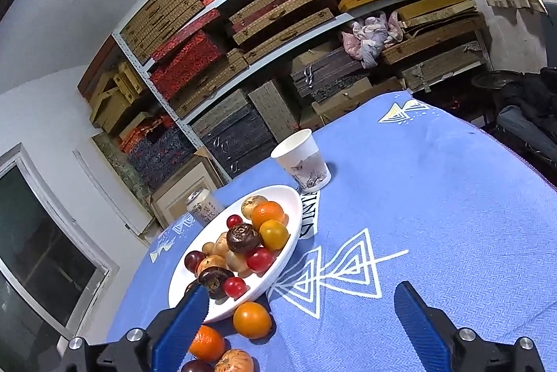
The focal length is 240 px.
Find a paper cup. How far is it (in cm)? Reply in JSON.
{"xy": [297, 154], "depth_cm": 34.0}
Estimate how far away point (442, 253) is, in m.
0.179
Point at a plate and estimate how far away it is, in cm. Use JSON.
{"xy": [284, 195], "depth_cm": 36.5}
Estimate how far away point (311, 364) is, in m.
0.170
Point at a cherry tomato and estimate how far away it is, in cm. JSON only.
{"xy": [260, 258], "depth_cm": 27.6}
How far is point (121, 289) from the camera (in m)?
1.150
